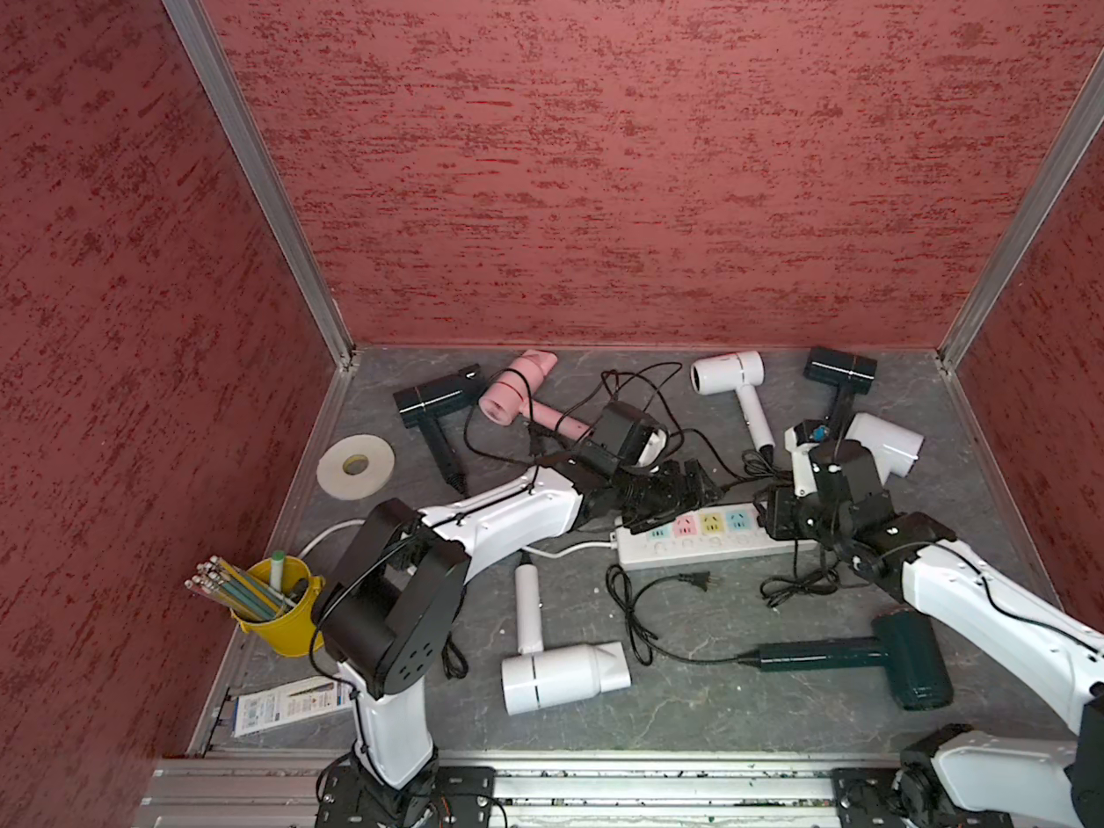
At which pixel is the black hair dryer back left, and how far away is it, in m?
(424, 404), 1.074 m
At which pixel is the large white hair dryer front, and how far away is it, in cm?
(541, 675), 77.8 cm
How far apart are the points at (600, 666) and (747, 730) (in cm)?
20.6
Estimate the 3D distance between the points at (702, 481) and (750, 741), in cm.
33.2
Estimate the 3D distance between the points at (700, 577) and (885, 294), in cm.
63.1
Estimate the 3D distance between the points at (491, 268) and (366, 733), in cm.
76.5
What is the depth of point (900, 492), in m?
1.035
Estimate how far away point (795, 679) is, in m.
0.852
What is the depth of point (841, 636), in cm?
88.3
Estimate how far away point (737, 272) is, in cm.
111.9
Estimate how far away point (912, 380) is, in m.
1.188
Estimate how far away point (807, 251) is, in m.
1.086
